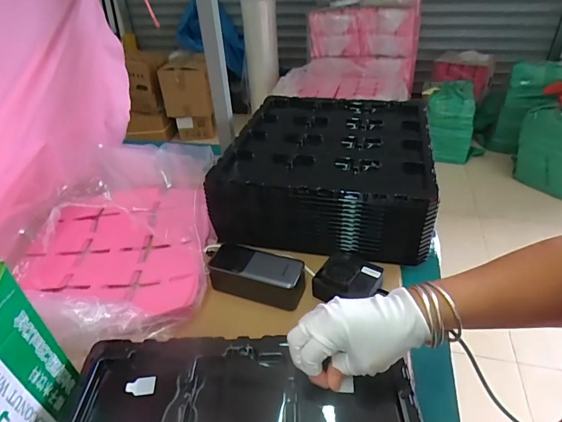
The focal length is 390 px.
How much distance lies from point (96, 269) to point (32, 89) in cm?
29.6

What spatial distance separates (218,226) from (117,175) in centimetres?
21.8

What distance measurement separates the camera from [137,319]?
478 mm

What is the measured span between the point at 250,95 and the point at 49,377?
241.1 centimetres

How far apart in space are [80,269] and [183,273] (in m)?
0.179

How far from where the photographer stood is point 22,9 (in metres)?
0.558

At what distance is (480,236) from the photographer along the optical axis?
186.7cm

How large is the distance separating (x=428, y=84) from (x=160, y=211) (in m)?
2.140

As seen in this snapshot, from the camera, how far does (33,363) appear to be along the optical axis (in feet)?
1.235

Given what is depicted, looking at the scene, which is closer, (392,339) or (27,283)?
(392,339)

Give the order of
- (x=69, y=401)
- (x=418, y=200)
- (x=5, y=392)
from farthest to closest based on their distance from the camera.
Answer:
1. (x=418, y=200)
2. (x=69, y=401)
3. (x=5, y=392)

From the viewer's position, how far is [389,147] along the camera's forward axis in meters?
0.673

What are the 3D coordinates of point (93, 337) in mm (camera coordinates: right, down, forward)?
(-220, 148, 454)

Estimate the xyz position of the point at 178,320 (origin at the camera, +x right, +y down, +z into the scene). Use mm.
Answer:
(-132, 139, 494)

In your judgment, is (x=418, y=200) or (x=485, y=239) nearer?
(x=418, y=200)

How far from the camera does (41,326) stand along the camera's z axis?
0.384m

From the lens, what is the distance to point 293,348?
0.389 meters

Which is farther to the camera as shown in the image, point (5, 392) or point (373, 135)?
point (373, 135)

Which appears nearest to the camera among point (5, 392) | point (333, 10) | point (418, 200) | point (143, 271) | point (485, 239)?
point (5, 392)

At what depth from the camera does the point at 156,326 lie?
1.599 ft

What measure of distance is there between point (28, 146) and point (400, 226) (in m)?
0.591

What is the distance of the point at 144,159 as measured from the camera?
0.713 meters

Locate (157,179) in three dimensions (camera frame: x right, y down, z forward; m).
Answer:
(-0.229, -0.058, 0.717)
